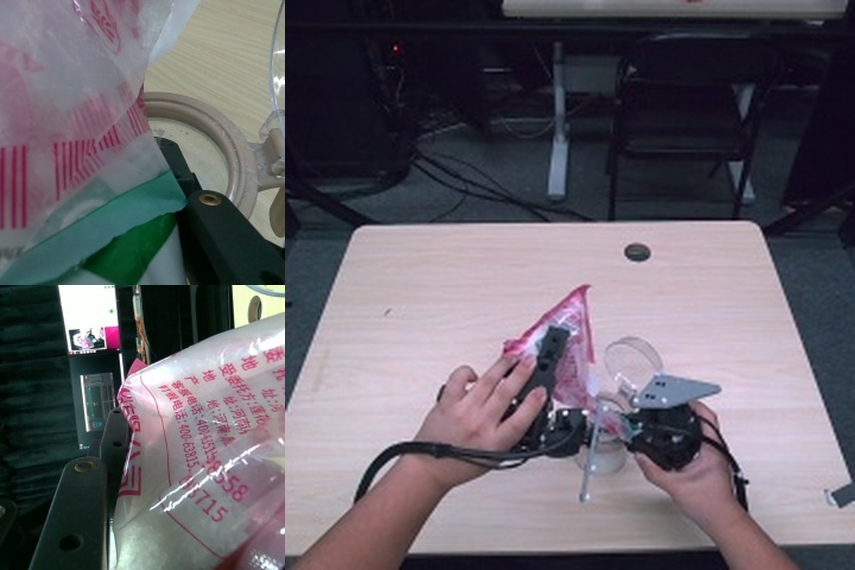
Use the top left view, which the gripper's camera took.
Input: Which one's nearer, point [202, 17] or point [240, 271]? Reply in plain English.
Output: That's point [240, 271].
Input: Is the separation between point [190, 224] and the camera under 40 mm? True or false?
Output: False.
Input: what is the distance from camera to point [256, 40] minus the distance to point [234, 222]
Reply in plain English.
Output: My estimate is 244 mm.
